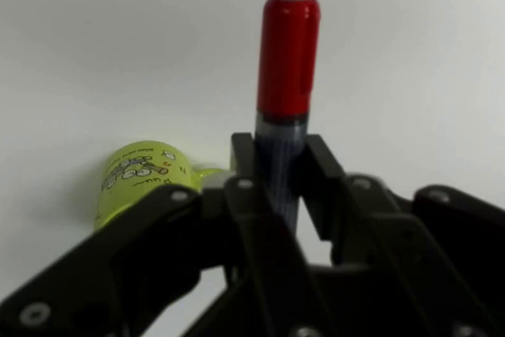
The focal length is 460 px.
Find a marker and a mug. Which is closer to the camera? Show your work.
Marker: at (290, 26), depth ≈ 13.4 cm
Mug: at (147, 165), depth ≈ 35.9 cm
Compare the depths: 13.4 < 35.9
Closer to the camera: marker
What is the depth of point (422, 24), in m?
0.392
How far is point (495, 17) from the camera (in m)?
0.397
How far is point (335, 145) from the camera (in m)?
0.428
